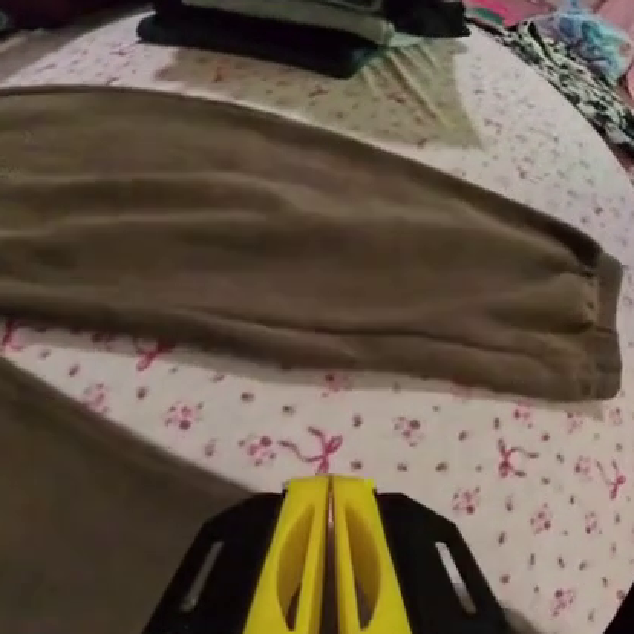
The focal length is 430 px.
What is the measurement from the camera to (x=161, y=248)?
0.276m

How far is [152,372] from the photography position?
23.7 cm

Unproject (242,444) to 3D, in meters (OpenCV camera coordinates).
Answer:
(-0.041, 0.067, 0.221)

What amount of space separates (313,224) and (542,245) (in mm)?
193

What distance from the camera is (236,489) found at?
201mm

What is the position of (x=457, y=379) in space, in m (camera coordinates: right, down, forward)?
(0.089, 0.036, 0.267)

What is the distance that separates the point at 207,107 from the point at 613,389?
401mm

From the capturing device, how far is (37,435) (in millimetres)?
200

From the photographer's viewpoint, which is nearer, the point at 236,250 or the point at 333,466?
the point at 333,466

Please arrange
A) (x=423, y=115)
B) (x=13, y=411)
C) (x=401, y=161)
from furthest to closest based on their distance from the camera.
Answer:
(x=423, y=115), (x=401, y=161), (x=13, y=411)

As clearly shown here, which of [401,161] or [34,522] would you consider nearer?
[34,522]

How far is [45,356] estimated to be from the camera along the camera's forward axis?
0.234m

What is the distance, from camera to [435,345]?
0.258 metres

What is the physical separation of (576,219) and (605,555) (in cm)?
33.5

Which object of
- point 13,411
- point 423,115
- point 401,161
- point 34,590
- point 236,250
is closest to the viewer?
point 34,590

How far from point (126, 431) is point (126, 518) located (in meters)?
0.047

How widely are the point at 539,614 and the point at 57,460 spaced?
0.969ft

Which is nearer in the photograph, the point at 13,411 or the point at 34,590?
the point at 34,590

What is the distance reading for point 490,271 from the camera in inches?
12.37

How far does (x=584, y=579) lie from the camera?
0.208 metres

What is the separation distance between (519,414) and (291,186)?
23.0 centimetres

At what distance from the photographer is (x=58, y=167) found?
320mm

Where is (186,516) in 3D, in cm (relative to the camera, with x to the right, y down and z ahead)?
(-6.7, 9.5, 18.9)
